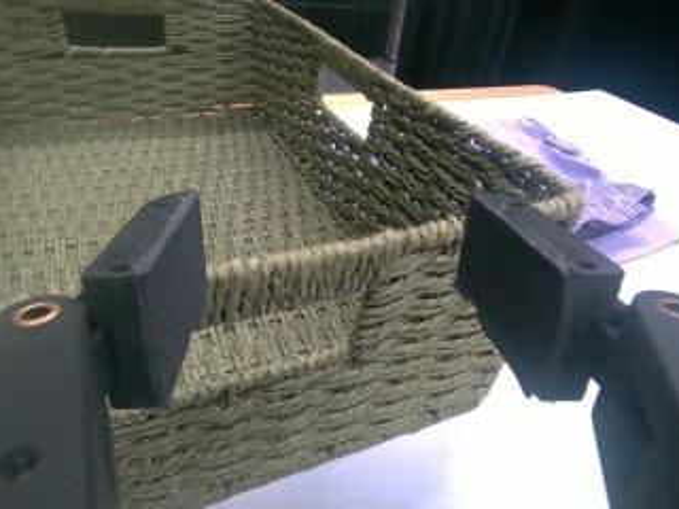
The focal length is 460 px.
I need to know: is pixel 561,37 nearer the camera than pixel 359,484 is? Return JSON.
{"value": false}
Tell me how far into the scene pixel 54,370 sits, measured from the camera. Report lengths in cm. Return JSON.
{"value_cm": 5.9}
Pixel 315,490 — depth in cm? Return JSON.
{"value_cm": 18.6}
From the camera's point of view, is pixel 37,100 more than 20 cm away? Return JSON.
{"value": true}
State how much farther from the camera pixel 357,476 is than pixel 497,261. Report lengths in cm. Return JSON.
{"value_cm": 9.5}
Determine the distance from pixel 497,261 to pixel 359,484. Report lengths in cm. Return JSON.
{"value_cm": 13.4}
